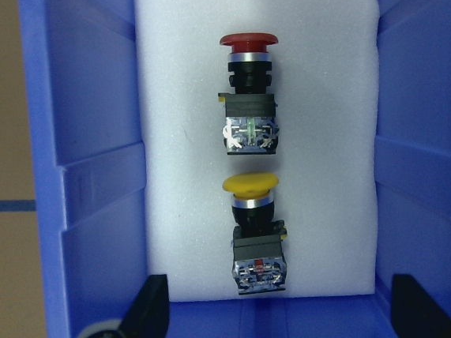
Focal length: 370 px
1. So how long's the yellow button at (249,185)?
~3.6 centimeters
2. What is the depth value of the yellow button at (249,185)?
~24.2 centimeters
